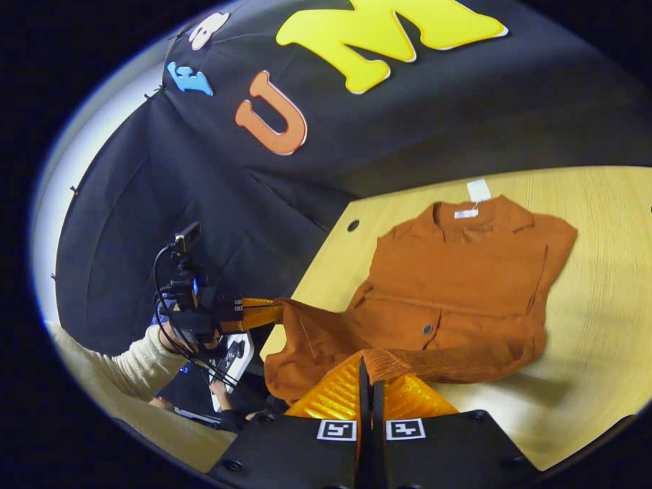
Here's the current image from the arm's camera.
Measured in 3D, the distance from the spot at (483, 152) to the spot at (509, 395) is 0.511 m.
Of the spot at (469, 386) and the spot at (509, 395), the camera is farther from the spot at (469, 386).
The estimated distance from the spot at (364, 422) to the spot at (469, 386) is 0.270 m.
The actual distance between the spot at (368, 258) and the spot at (293, 267) is close to 0.718 m.
From where the picture was taken, the spot at (293, 267) is about 1.244 m away.
Between the spot at (368, 258) and the spot at (483, 152), the lens is nearest to the spot at (483, 152).
Measured from the camera, the spot at (364, 422) is 0.062 m away.
The range from the camera to the spot at (345, 158) is 0.595 m.
